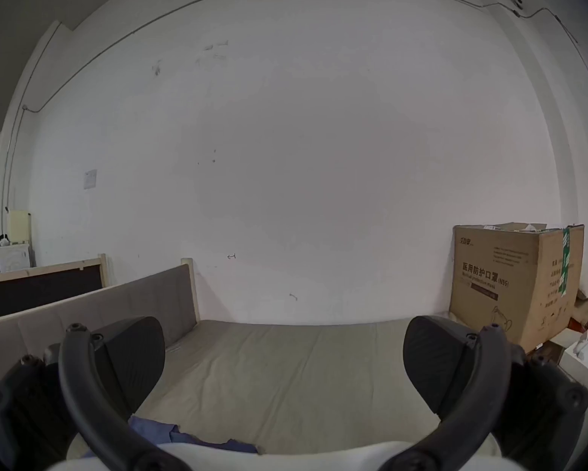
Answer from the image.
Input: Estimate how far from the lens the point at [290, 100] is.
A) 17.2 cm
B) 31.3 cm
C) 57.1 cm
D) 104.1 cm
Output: D) 104.1 cm
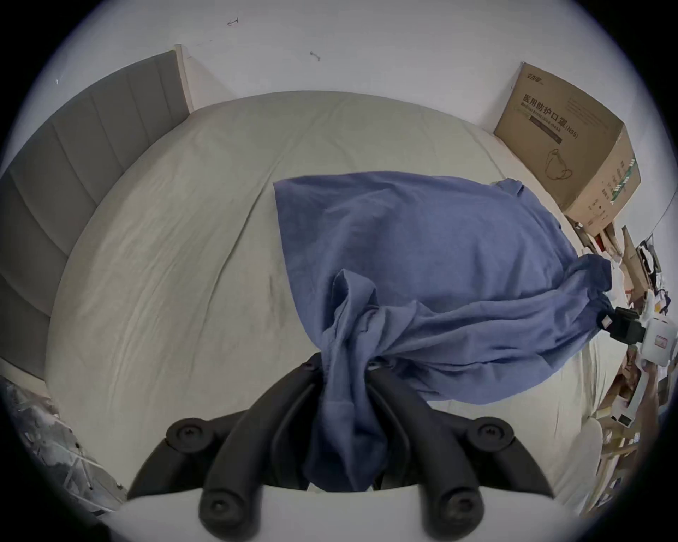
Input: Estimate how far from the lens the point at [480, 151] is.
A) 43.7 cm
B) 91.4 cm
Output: A) 43.7 cm
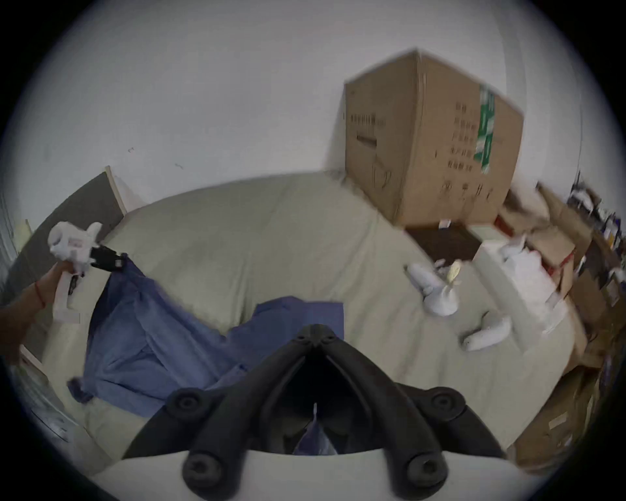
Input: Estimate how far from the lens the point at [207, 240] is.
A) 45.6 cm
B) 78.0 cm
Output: A) 45.6 cm
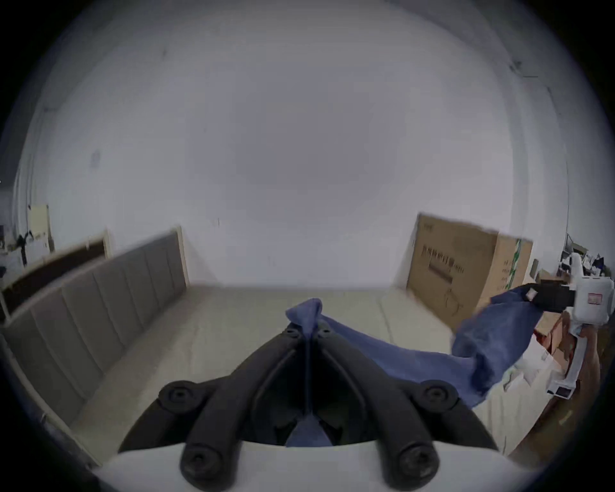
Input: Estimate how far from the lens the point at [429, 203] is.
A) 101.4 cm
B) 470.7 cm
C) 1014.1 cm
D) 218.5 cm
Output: A) 101.4 cm
